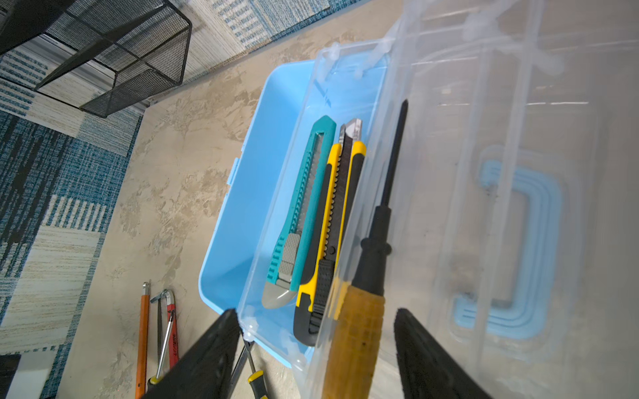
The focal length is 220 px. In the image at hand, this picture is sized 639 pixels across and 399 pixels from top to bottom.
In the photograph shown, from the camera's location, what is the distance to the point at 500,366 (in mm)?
168

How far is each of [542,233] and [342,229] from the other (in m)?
0.157

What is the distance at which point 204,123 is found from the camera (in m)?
0.470

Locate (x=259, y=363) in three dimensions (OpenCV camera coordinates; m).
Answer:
(-0.066, 0.184, 0.266)

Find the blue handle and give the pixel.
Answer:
[540,246]

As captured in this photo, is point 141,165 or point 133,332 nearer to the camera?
point 133,332

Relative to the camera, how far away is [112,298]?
473 millimetres

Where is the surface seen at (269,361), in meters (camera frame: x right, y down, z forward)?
(-0.053, 0.179, 0.260)

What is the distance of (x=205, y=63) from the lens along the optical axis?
0.527 meters

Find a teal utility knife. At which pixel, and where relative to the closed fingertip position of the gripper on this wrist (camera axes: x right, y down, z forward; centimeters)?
(304, 213), offset (-0.9, -3.7, 9.4)

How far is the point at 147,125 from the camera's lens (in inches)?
24.40

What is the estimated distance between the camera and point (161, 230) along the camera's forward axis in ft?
1.455

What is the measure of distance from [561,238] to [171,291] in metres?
0.491

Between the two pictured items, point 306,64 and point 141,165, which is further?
point 141,165

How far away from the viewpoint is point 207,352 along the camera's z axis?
0.070m

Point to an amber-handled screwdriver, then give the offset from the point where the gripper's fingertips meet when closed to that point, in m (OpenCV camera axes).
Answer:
(359,328), offset (0.021, 0.005, 0.008)

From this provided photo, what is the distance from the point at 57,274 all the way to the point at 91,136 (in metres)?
0.335

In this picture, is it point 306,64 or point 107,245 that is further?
point 107,245

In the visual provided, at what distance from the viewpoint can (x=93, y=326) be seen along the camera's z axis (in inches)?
19.03

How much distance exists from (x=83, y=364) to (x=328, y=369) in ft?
2.138
